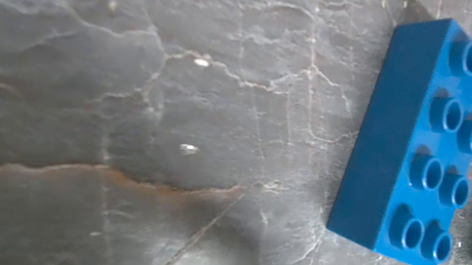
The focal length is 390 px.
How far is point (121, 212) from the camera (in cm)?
8.3
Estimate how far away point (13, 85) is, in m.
0.07
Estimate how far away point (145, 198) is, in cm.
8.5
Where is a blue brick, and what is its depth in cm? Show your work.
Pixel: (421, 141)
Opposite edges: (383, 254), (462, 28)
Size in pixels = sqrt((462 - 383)^2 + (254 - 28)^2) = 239 px
Physical size: about 6.3 cm
Distance from the camera = focal length * physical size / size in pixels = 390 * 6.3 / 239 = 10.3 cm
